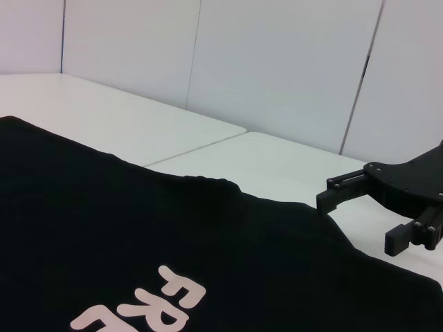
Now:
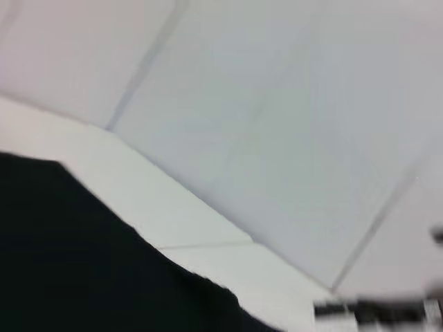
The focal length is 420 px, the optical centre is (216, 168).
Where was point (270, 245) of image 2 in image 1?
[265, 128]
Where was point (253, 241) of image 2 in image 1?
[247, 131]
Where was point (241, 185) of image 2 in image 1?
[215, 78]
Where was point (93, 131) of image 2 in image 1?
[45, 78]
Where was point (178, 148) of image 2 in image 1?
[138, 64]
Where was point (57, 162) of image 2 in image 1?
[9, 117]
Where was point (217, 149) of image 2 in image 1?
[178, 50]
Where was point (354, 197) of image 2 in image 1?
[333, 45]
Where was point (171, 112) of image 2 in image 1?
[116, 28]
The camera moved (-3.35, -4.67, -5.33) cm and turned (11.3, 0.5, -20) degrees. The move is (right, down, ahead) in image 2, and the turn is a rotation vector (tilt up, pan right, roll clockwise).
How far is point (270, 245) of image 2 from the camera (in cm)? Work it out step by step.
Same point in image 1: (265, 128)
Lens distortion: small
Without the rotation = (265, 128) rotated by (-11.3, -0.5, 20) degrees = (258, 228)
Shift in y = 228 - 245 = -17 px
Pixels from centre = 228 - 168 = 60 px
Depth = (focal length * move down - pixels from centre * move ahead) / shift = (420 * (-4.67) - 60 * (-5.33)) / (-17) = (-1961.4 - (-319.8)) / (-17) = -1641.6 / (-17) = 96.6 cm
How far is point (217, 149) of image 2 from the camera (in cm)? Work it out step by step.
Same point in image 1: (178, 50)
Lens distortion: small
Without the rotation = (178, 50) rotated by (-11.3, -0.5, 20) degrees = (203, 128)
Shift in y = 128 - 149 = -21 px
Pixels from centre = 128 - 168 = -40 px
Depth = (focal length * move down - pixels from centre * move ahead) / shift = (420 * (-4.67) - (-40) * (-5.33)) / (-21) = (-1961.4 - 213.2) / (-21) = -2174.6 / (-21) = 103.6 cm
